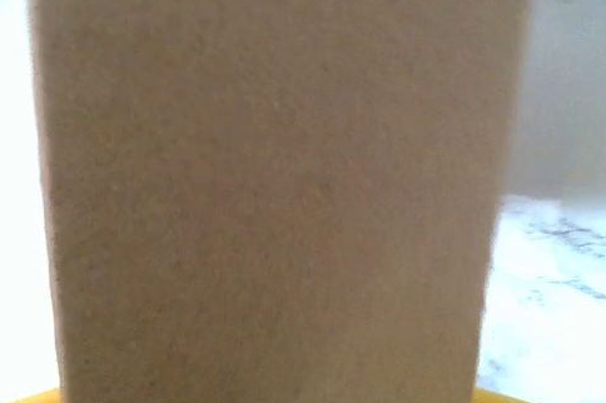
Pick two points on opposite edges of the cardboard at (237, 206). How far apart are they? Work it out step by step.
Physical size ≈ 5.2 cm
Endpoints: (46, 206), (495, 206)
Size in pixels = 495 - 46 = 449 px
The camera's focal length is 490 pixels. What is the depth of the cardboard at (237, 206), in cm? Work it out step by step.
Distance from the camera = focal length × physical size / size in pixels = 490 × 5.2 / 449 = 5.7 cm
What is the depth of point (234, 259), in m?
0.057
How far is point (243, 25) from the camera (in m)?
0.051
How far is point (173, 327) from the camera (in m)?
0.058
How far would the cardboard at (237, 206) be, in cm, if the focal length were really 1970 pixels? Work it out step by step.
Distance from the camera = focal length × physical size / size in pixels = 1970 × 5.2 / 449 = 22.8 cm
